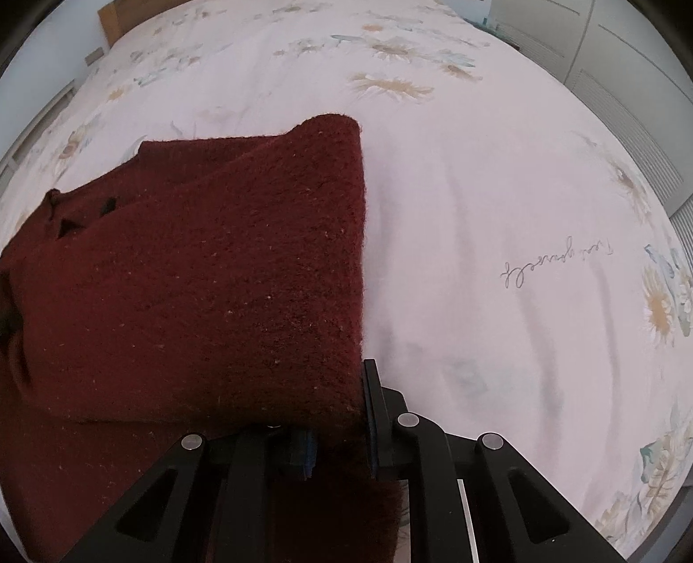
Point to a white bedsheet, then give the depth in cm. Not visible? Then just say "skip".
(x=482, y=214), 15.2 cm
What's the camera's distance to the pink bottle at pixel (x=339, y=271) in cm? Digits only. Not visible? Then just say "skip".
skip
So how far away from us is the sweater at pixel (x=194, y=281) in this picture in cm? Digits only. Not visible? Then just say "skip".
11.7
